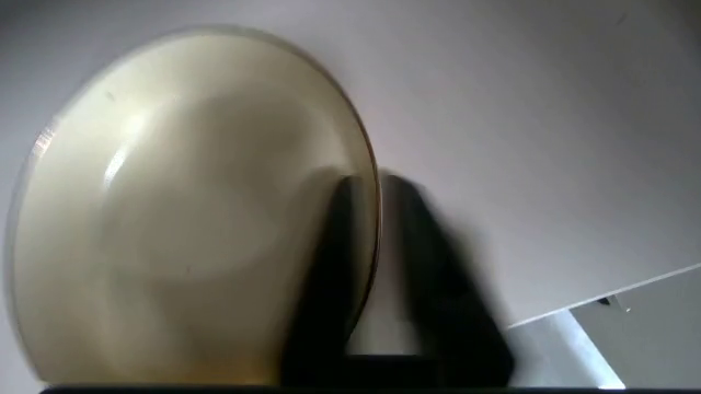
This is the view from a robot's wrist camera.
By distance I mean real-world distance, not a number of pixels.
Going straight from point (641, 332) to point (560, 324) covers 21.1 cm.
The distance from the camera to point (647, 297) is 25.2 cm.
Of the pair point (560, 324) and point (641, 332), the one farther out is point (560, 324).
